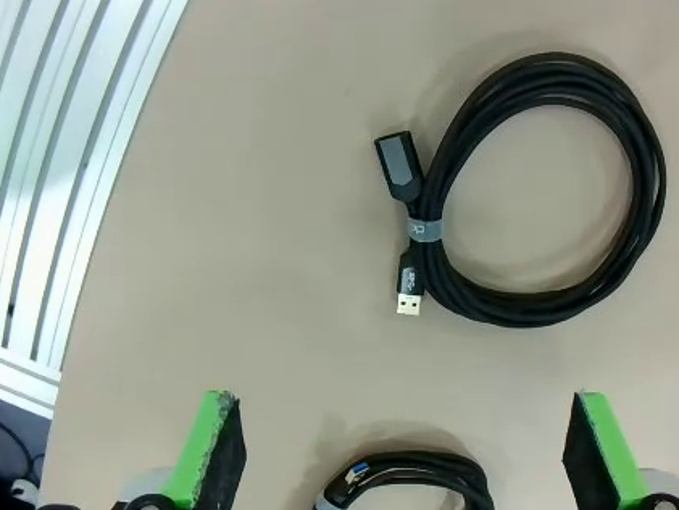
(1) How far does the point at (x=344, y=280) lie from the point of view of this shot? No need to be exact. Answer in a sentence.
Solution: I'd say 0.31 meters.
(2) Next, the distance between the point at (x=545, y=388) and the point at (x=394, y=186). No need to be exact. Tell me briefly.
Solution: Around 0.18 meters, point to point.
(3) Give me the range from the camera to the point at (x=315, y=36). No need to be exact. Tell me briefly.
Solution: 0.26 meters.
(4) Check: the point at (x=329, y=231) nearer than 0.5 meters to camera?
Solution: Yes
(5) How far is the point at (x=289, y=97) from me, looking through this camera? No need to be exact. Tell me briefly.
Solution: Depth: 0.27 meters.
(6) nearer the camera? the point at (x=394, y=186) or the point at (x=545, y=388)
Answer in a sentence.
Solution: The point at (x=394, y=186) is nearer.
